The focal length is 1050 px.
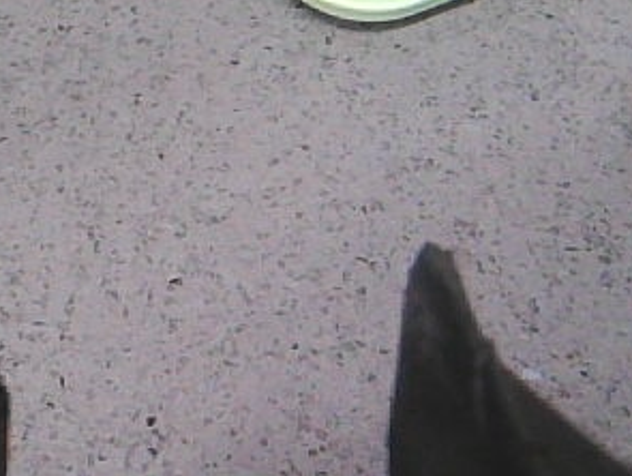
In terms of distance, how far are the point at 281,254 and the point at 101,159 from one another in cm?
6.3

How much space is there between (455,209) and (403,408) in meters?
0.203

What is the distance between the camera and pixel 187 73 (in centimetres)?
33.6

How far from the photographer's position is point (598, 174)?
331 millimetres

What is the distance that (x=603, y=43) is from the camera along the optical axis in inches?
14.02

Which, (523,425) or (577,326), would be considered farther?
(577,326)

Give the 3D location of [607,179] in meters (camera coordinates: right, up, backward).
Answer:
(0.088, 0.018, -0.330)

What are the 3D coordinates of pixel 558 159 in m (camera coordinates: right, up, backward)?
(0.074, 0.024, -0.332)

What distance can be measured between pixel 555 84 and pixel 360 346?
11.4cm

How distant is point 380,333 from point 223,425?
0.051 metres

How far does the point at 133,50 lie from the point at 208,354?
109 mm

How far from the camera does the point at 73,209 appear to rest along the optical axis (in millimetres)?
310

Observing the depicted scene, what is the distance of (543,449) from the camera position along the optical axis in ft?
0.300

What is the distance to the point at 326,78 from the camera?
1.117 feet

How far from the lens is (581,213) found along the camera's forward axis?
324 mm

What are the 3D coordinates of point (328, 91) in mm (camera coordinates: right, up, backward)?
(4, 47, -338)

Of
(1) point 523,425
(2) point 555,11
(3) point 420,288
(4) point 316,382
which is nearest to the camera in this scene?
(1) point 523,425

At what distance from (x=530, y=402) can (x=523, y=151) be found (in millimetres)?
243

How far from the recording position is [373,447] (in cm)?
28.4

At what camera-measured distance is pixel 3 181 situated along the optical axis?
0.312 meters

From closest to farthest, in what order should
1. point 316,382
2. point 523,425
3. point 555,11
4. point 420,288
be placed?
1. point 523,425
2. point 420,288
3. point 316,382
4. point 555,11

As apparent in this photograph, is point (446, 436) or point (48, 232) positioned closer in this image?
point (446, 436)

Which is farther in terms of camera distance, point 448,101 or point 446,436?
point 448,101
